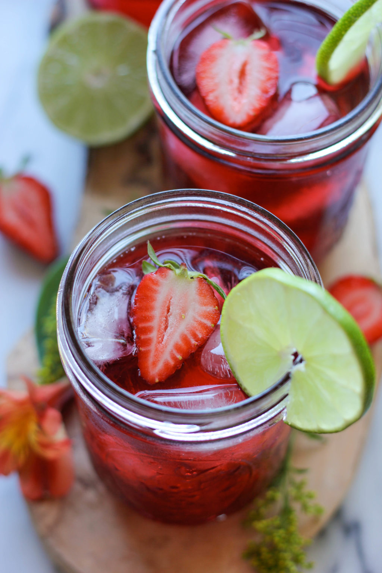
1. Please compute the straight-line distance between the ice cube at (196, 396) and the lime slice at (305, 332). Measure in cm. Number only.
4.2
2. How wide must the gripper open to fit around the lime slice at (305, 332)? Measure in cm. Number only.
5.0
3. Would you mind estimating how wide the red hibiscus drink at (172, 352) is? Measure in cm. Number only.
7.0
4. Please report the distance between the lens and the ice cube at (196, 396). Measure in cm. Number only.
27.7
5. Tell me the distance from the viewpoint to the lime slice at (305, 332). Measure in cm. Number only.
25.5
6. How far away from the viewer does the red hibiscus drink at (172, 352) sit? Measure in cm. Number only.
28.4
